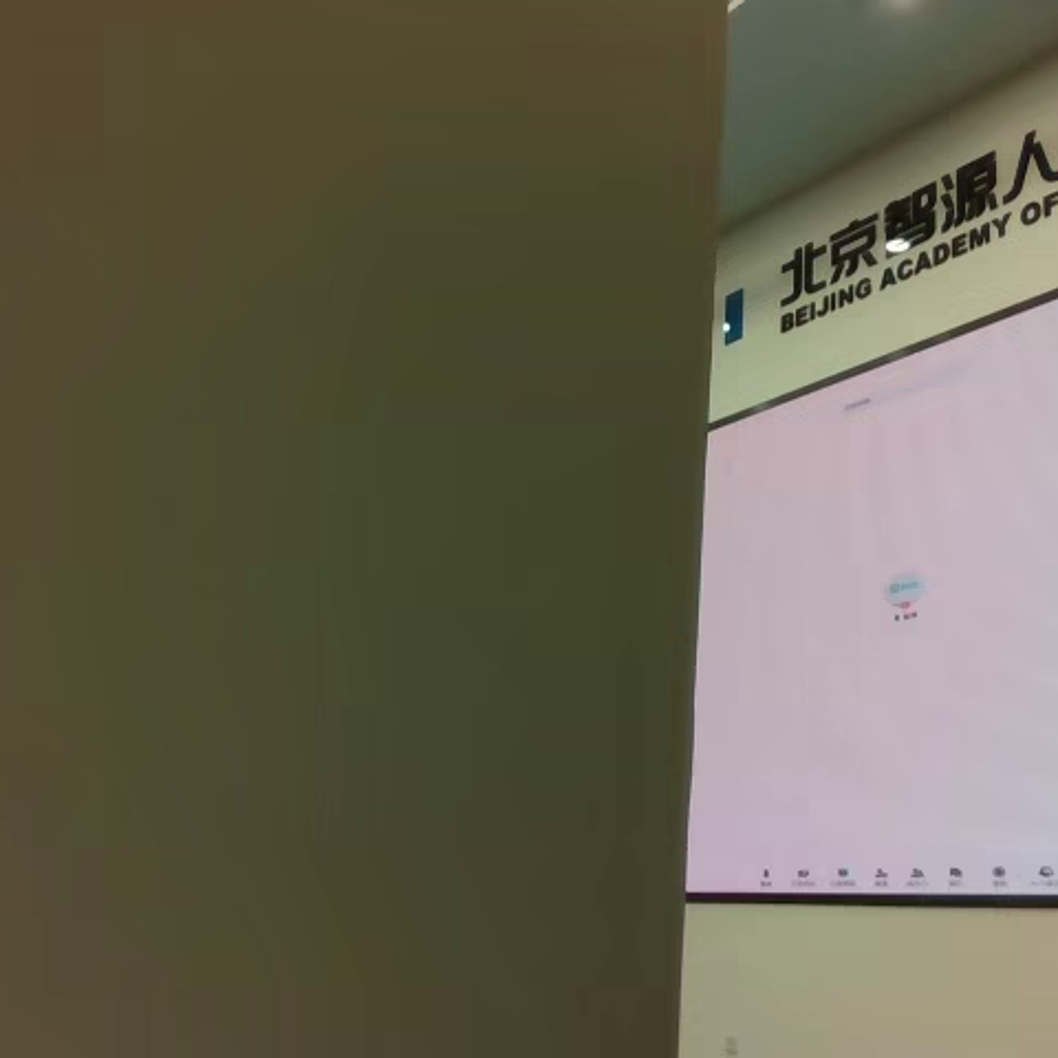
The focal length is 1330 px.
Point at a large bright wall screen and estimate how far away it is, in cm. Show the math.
Position in the image: (968, 594)
Edges: (959, 338), (959, 895)
Size in the image = 895 - 338 = 557 px
Actual size: about 195.4 cm
Distance from the camera = focal length * actual size / size in the image = 1330 * 195.4 / 557 = 466.6 cm
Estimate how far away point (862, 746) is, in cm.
488.2
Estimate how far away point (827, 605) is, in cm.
490.1
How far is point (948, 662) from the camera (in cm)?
454.6
